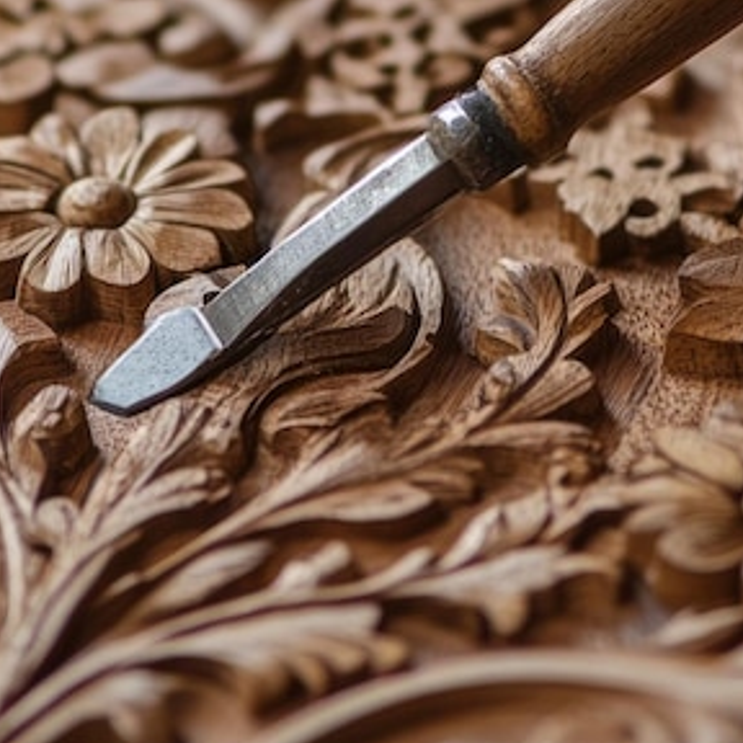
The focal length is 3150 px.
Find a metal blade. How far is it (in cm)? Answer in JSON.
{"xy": [285, 279], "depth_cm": 37.6}
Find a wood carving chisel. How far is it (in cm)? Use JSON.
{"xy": [543, 89], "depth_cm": 37.4}
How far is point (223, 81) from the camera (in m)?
0.434
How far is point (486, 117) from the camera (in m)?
0.375
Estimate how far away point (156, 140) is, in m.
0.421
